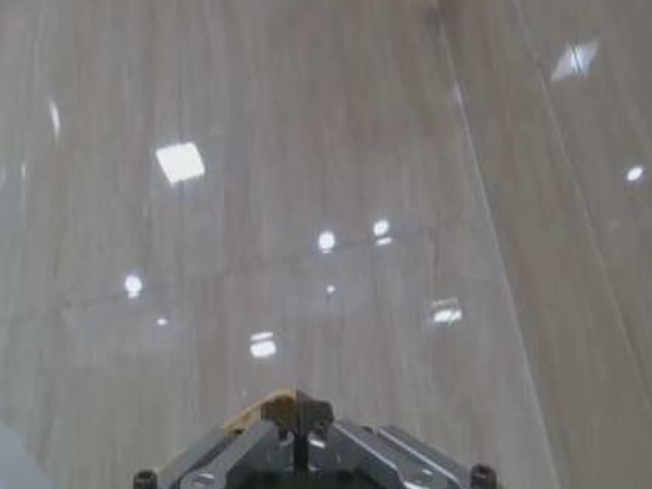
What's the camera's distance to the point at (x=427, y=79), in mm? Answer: 894 millimetres
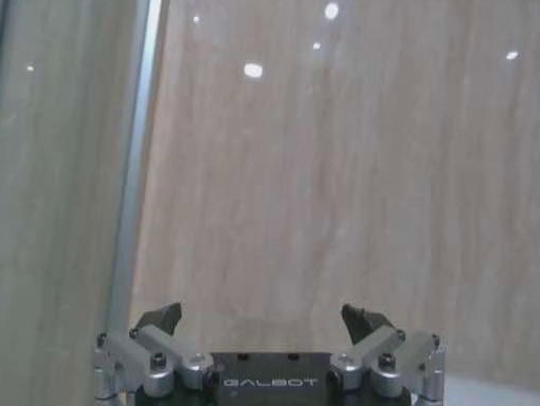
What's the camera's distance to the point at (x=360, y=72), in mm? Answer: 738 millimetres
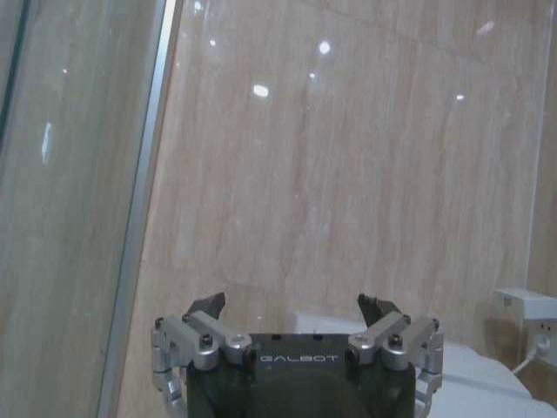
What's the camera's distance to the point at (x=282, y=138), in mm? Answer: 739 millimetres
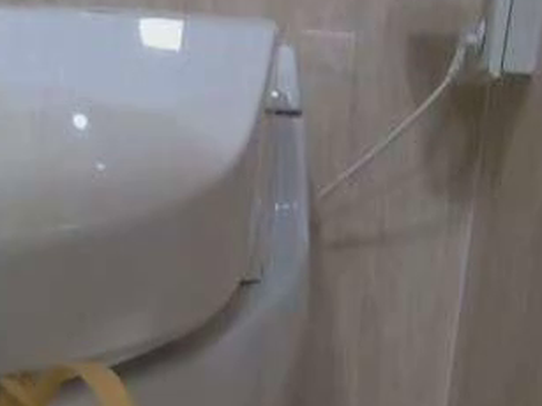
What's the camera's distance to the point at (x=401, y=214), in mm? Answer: 797 millimetres
